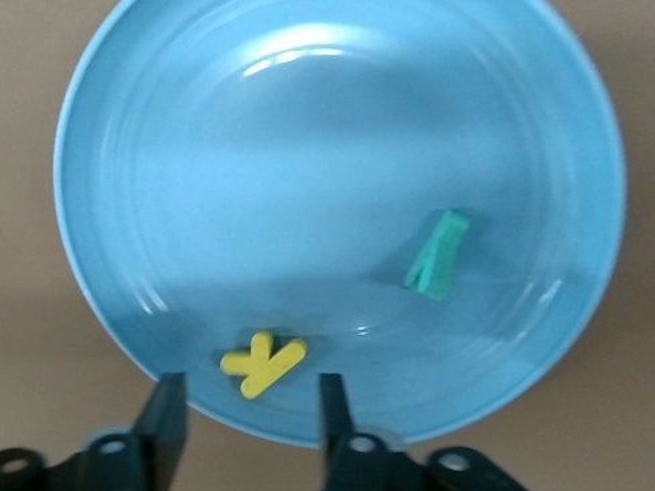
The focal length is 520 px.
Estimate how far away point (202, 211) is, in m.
0.21
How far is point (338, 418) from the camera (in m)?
0.13
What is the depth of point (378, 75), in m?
0.18
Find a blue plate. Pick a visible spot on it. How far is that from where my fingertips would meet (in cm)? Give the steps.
Where the fingertips would meet: at (250, 401), depth ≈ 16.4 cm
Blue plate: at (252, 80), depth ≈ 18.5 cm
Ahead = object depth − fingertip depth = 18.5 − 16.4 = 2.1 cm
Right of the fingertips ≈ 0.0 cm
Down from the fingertips ≈ -10.7 cm
Total distance = √(ahead² + right² + down²) = √(2.1² + 0.0² + (-10.7)²) = 10.9 cm
